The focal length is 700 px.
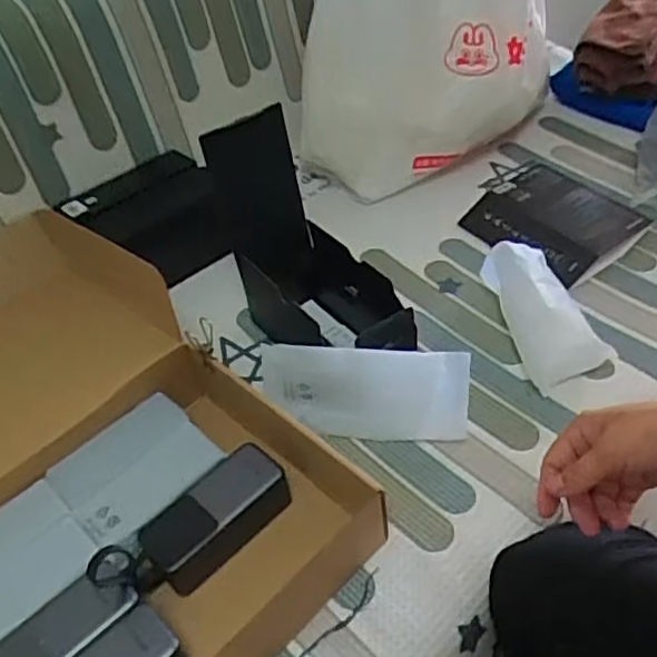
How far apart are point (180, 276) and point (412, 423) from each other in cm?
35.7

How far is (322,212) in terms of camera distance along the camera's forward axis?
0.969 m

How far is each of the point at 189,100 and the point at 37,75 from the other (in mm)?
191

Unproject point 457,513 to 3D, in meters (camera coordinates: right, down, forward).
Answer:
(0.116, 0.168, 0.636)

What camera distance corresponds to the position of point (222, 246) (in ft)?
2.681

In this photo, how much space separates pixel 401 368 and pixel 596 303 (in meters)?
0.278

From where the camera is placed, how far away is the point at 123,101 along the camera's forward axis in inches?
34.08

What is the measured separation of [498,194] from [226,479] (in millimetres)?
524

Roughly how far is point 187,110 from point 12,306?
1.089ft

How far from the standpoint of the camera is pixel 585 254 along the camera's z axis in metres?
0.834

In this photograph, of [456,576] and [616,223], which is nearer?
[456,576]

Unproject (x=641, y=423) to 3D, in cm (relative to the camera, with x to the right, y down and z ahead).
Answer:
(19.8, 6.0, 44.3)

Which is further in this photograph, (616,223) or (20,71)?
(616,223)

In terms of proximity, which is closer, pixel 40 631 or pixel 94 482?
pixel 40 631

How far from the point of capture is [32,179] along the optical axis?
0.830m

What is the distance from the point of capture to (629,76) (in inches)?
39.70

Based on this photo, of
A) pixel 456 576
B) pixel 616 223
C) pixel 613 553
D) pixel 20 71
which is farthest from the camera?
pixel 616 223

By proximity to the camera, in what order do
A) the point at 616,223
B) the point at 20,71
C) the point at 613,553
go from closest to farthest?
1. the point at 613,553
2. the point at 20,71
3. the point at 616,223

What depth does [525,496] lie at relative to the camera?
2.092ft

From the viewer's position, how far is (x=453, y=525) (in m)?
0.627

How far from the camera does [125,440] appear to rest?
0.652 meters

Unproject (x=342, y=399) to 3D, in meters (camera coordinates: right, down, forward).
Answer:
(0.014, 0.069, 0.683)

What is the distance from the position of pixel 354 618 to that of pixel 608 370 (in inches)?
14.24
